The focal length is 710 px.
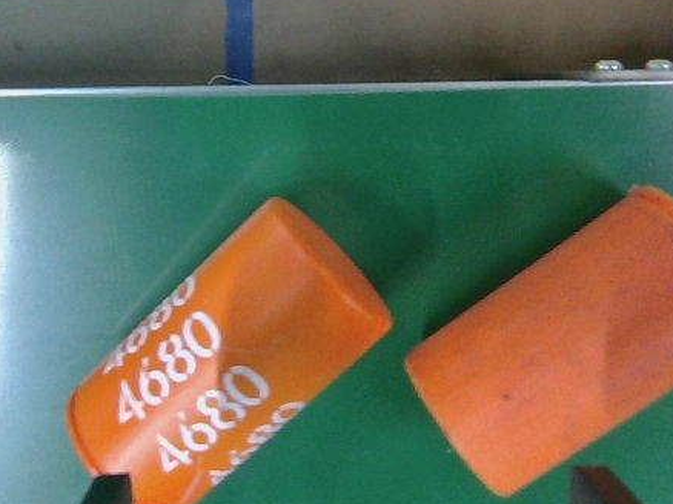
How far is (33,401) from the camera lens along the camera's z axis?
0.215 metres

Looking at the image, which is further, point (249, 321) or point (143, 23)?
point (143, 23)

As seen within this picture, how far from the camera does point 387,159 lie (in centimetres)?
20.0

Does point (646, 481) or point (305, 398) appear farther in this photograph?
point (646, 481)

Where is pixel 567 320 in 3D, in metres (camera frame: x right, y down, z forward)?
(0.058, 0.017, 0.185)

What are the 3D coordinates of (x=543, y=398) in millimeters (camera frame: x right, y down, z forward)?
(52, 37, 185)

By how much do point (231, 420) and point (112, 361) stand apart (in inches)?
1.60

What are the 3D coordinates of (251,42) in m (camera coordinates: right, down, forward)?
(-0.031, -0.076, 0.256)

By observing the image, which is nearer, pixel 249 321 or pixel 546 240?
pixel 249 321

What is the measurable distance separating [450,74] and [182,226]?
121 mm

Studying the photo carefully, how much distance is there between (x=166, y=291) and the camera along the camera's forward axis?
0.207 m

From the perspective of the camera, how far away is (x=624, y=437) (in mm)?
228

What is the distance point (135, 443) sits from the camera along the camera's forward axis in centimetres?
18.8

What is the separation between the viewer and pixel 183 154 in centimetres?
19.6

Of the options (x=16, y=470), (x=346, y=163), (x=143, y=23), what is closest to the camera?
(x=346, y=163)

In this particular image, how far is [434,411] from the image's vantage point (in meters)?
0.191

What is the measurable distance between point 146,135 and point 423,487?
137 millimetres

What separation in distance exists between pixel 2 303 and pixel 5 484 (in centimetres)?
6.1

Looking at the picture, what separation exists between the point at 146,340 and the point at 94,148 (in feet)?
0.181

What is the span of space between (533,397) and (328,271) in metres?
0.061

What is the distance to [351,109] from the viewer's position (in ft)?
0.642

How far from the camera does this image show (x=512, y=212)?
8.14 inches

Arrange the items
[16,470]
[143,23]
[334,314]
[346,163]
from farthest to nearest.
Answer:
[143,23]
[16,470]
[346,163]
[334,314]
